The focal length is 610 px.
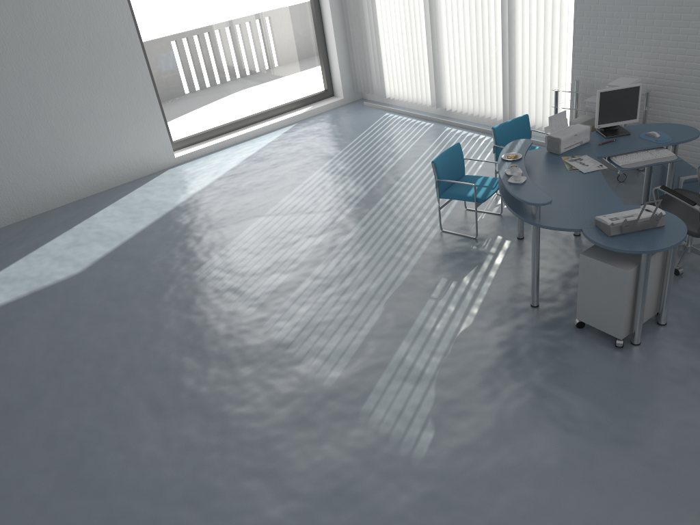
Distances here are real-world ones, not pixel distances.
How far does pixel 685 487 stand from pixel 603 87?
4.32 meters

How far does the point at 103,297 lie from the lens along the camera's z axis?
5645 millimetres

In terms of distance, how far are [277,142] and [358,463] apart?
6108 millimetres

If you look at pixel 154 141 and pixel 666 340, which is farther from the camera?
pixel 154 141

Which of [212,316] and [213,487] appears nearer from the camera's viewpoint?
[213,487]

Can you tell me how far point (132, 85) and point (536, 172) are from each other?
18.1 ft

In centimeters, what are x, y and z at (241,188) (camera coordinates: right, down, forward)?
(-134, -92, 748)

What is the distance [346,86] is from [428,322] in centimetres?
628

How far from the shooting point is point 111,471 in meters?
3.77

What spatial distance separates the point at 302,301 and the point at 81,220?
372 cm

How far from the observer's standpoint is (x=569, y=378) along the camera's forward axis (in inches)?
153

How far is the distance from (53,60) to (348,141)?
3.78m

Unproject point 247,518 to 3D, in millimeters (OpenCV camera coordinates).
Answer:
(-564, 1404, 3326)

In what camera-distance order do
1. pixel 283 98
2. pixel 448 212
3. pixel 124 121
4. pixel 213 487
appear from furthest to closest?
1. pixel 283 98
2. pixel 124 121
3. pixel 448 212
4. pixel 213 487

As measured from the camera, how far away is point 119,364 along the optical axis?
15.5ft

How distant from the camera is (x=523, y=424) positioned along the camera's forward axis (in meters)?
3.61

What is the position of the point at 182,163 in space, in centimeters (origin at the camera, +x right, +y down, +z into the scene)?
(-238, -141, 862)

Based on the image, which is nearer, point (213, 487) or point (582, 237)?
point (213, 487)

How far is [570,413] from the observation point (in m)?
3.63

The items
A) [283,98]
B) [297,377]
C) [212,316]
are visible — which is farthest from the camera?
[283,98]

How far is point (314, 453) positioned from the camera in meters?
3.65

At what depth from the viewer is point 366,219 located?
6263 mm

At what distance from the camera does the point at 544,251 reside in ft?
17.2
